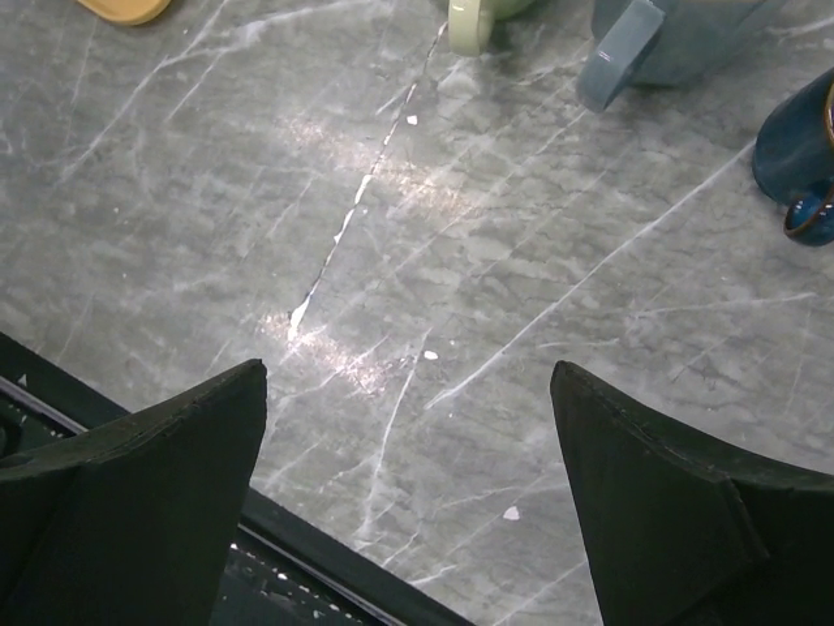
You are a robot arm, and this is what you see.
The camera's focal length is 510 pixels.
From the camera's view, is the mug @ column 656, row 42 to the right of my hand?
yes
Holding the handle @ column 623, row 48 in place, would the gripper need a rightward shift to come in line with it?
yes
